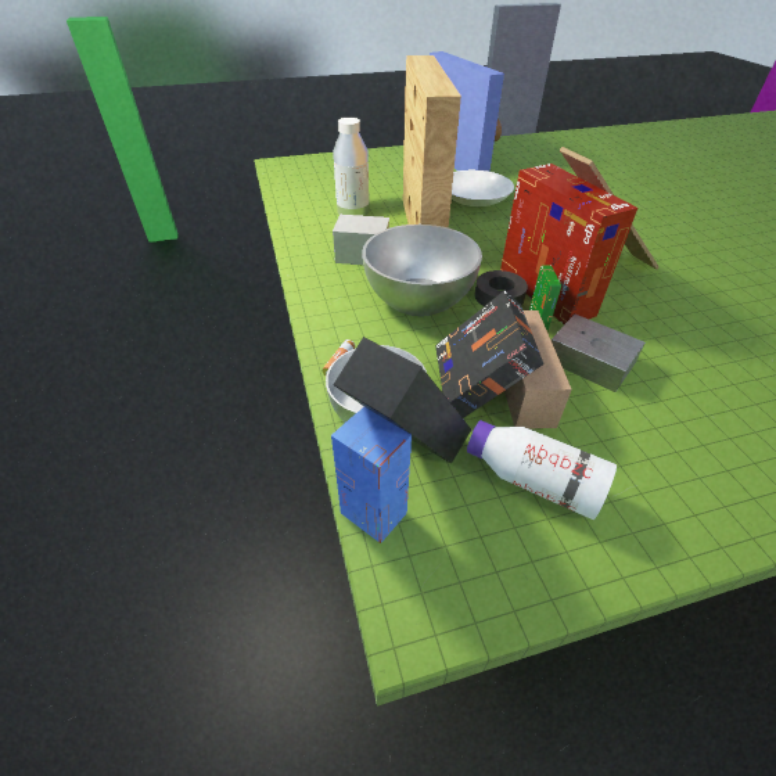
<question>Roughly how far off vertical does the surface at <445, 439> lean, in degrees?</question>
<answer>0°</answer>
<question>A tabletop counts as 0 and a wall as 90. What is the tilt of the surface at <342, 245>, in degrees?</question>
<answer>90°</answer>
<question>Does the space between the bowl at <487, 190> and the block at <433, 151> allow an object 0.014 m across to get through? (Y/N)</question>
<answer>Y</answer>
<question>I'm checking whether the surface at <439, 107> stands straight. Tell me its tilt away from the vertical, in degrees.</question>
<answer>0°</answer>
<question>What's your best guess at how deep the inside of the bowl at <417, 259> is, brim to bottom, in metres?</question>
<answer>0.060 m</answer>
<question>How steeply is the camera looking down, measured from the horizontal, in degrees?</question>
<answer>45°</answer>
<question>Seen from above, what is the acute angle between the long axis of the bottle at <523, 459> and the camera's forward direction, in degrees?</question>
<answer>60°</answer>
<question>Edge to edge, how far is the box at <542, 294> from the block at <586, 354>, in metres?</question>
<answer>0.020 m</answer>
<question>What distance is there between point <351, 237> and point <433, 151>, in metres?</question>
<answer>0.147 m</answer>
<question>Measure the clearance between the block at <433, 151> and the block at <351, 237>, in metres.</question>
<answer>0.035 m</answer>
